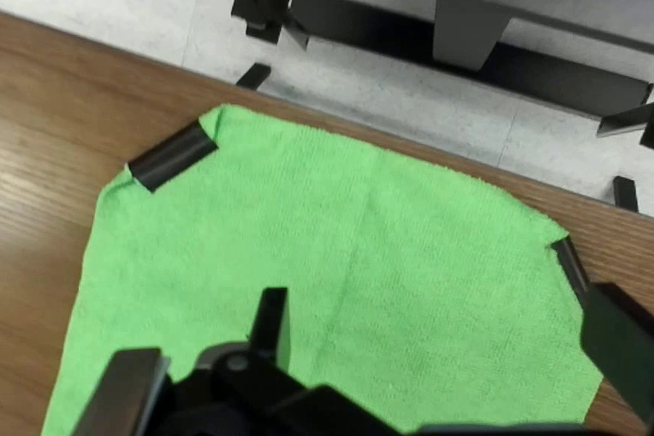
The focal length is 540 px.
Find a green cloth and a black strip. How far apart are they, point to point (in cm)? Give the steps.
Green cloth: at (434, 310), depth ~ 29.8 cm
Black strip: at (187, 145), depth ~ 30.3 cm
Difference across the image ~ 16.4 cm
Depth difference = 30.3 - 29.8 = 0.5 cm
Distance = sqrt(difference across the image**2 + depth difference**2) = sqrt(16.4**2 + 0.5**2) = 16.4 cm
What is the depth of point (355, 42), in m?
0.942
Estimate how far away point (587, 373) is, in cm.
28.9
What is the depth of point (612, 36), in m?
0.269
